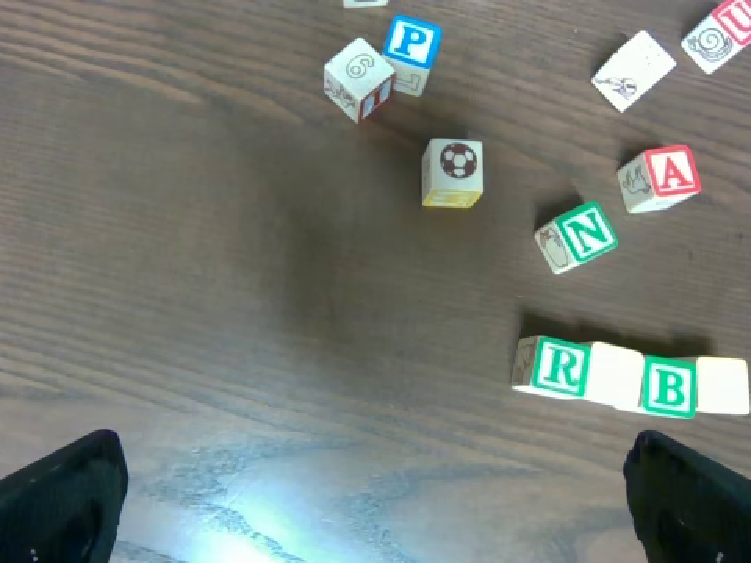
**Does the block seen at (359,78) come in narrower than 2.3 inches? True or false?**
true

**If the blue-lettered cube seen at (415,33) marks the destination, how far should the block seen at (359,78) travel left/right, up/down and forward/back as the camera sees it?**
right: 1.3 inches; up: 1.2 inches; forward: 0.3 inches

